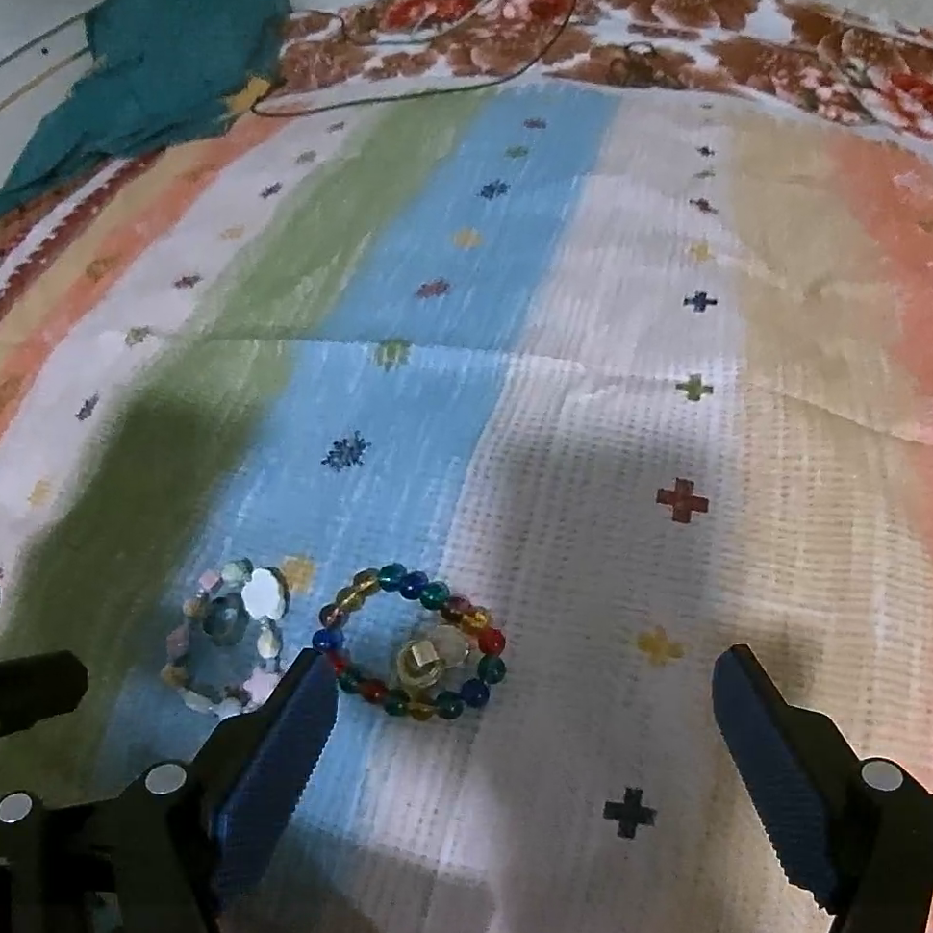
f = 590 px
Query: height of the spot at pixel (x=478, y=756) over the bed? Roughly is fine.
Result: 0cm
